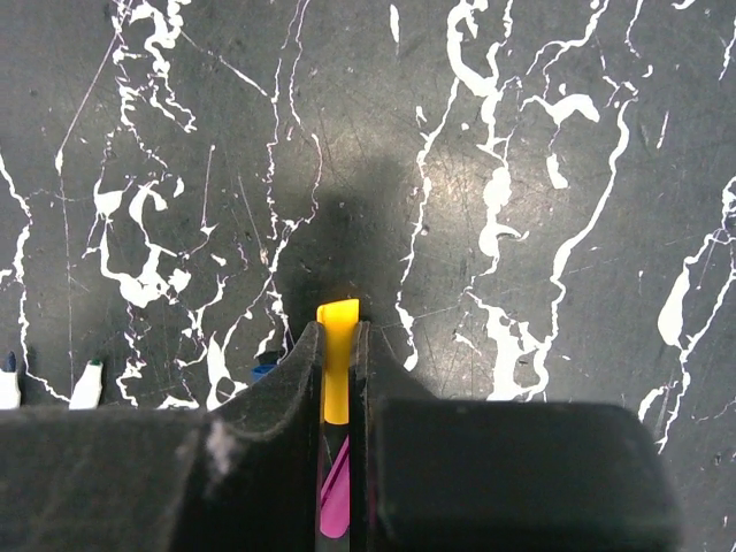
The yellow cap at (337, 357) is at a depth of 14 centimetres.
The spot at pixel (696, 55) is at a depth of 14 centimetres.
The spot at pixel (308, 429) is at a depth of 8 centimetres.
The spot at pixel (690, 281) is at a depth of 15 centimetres.
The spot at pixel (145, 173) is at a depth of 15 centimetres.
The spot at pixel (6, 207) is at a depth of 15 centimetres.
